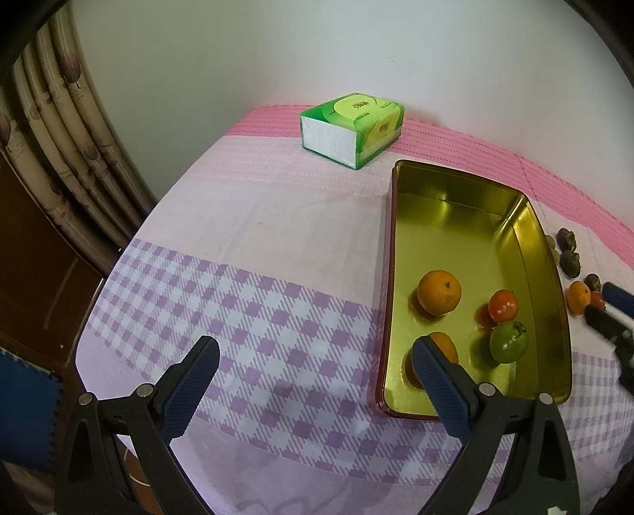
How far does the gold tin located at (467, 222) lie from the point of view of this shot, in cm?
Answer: Approximately 23.8 cm.
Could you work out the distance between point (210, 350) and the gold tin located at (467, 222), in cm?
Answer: Looks like 27.7 cm.
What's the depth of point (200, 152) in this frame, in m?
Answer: Close to 0.618 m.
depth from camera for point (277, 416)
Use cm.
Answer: About 15.5 cm from the camera.
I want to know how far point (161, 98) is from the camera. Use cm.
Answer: I'd say 45.5 cm.
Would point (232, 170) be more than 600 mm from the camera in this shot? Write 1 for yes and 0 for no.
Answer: 0
